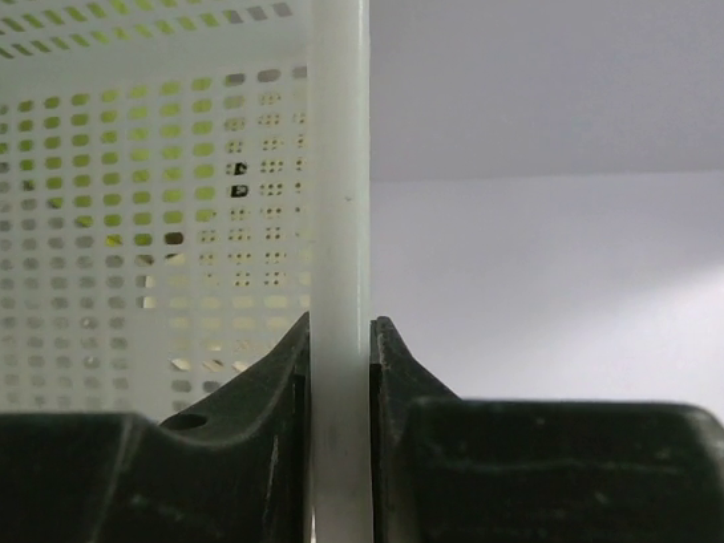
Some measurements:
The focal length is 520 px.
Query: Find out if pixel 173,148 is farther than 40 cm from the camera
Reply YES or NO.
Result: NO.
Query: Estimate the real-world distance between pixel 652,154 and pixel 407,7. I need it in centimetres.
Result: Looks like 46 cm.
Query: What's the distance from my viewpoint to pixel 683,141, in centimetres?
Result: About 77 cm.
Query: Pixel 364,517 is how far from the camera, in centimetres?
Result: Depth: 10 cm.
